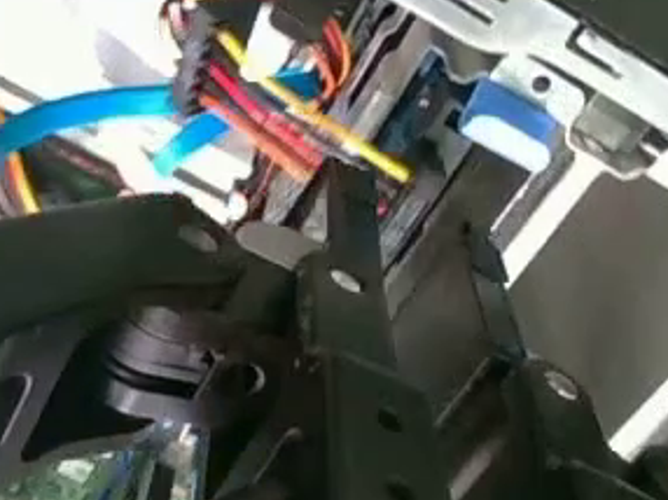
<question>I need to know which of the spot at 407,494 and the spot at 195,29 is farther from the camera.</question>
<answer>The spot at 195,29</answer>
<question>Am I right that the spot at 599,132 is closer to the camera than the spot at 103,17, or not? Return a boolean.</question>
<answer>True</answer>
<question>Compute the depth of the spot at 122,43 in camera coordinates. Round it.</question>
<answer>32 cm</answer>
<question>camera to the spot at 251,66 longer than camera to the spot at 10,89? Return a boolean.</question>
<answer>False</answer>
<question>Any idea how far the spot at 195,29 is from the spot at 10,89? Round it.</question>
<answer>19 cm</answer>
